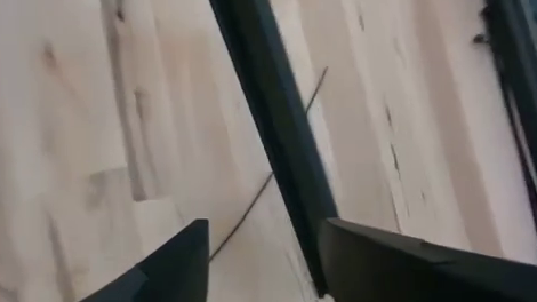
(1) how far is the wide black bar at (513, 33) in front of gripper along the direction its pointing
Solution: Approximately 26.4 centimeters.
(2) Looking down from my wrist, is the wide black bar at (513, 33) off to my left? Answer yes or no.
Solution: No.
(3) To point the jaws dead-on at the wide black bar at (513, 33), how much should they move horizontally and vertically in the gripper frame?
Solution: Right by 25.1 centimeters / up by 5.4 centimeters.
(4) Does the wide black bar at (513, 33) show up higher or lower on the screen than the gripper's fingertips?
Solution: Higher.
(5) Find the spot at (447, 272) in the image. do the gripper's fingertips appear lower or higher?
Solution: Higher.
